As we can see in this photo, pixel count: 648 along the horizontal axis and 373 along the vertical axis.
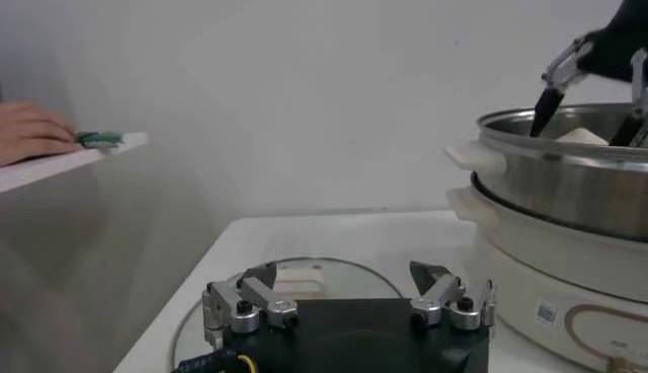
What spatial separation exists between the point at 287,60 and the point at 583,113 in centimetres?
47.8

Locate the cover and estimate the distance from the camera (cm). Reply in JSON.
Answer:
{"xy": [305, 275], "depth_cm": 37.9}

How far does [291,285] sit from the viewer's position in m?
0.372

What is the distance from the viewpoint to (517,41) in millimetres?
584

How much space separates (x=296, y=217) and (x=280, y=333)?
55.5 centimetres

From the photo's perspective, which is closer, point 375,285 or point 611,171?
point 611,171

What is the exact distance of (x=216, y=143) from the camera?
685mm

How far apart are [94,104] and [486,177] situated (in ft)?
2.424

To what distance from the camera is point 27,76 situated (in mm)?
662

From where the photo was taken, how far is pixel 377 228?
633mm

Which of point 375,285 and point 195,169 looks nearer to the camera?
point 375,285

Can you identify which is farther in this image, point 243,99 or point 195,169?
point 195,169

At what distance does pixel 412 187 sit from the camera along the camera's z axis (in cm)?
68.8

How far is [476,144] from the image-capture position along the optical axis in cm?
36.4

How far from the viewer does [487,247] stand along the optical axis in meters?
0.376

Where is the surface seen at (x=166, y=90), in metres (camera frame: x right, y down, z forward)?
(-0.318, -0.196, 0.655)

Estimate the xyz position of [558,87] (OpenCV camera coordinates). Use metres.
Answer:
(0.250, -0.110, 0.356)

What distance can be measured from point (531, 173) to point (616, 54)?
0.146 meters
